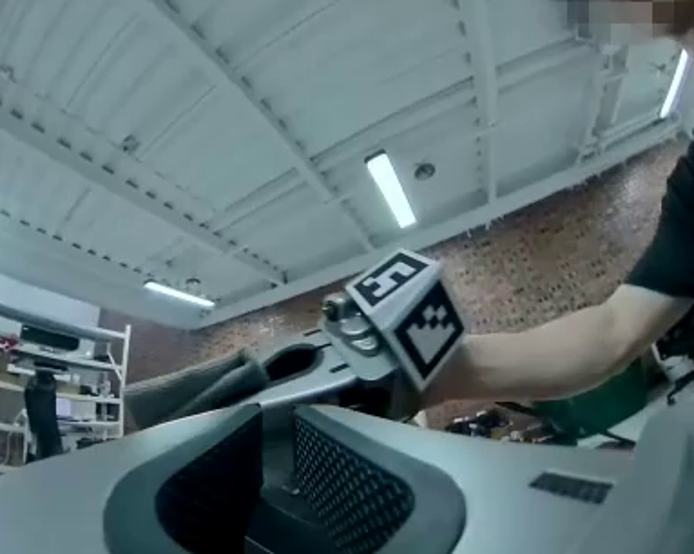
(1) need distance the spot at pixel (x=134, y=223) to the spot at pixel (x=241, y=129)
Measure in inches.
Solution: 68.9 inches
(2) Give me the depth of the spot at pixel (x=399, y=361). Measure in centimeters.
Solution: 16.5 centimeters
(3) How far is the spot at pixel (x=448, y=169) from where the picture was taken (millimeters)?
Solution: 2930 millimeters
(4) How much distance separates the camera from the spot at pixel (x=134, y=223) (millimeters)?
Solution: 2458 millimeters
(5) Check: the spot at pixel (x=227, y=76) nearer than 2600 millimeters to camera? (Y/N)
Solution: Y
